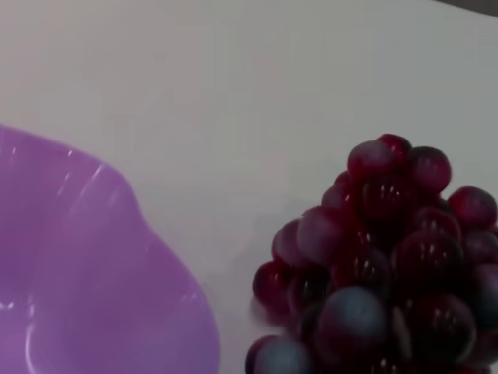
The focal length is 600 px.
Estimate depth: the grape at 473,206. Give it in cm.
21.0 centimetres

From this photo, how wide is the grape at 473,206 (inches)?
0.6 inches

